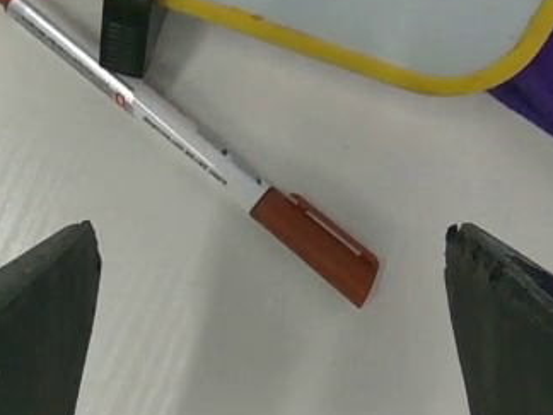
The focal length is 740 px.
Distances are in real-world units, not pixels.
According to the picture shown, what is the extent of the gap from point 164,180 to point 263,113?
1.40 inches

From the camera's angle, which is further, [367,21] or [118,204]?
[118,204]

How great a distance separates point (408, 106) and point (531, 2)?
5.8 centimetres

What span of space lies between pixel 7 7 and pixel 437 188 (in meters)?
0.139

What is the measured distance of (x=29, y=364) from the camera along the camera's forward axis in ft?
0.355

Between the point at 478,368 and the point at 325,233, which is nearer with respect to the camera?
the point at 478,368

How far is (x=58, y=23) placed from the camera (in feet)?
0.703

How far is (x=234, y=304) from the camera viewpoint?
21.5 cm

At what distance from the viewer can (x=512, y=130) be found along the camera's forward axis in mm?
227

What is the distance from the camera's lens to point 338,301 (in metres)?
0.218

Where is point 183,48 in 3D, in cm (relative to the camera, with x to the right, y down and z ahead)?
(-2.8, -4.8, 22.1)

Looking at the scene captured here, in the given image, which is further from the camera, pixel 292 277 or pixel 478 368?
pixel 292 277

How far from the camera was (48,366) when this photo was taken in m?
0.116

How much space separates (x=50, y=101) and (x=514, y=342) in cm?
15.7

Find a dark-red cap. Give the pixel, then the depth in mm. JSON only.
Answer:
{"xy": [316, 246], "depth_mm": 211}

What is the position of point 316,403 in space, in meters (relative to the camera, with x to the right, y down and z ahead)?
(0.012, 0.056, 0.215)

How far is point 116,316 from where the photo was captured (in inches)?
8.36

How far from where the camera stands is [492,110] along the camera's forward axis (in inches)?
8.95
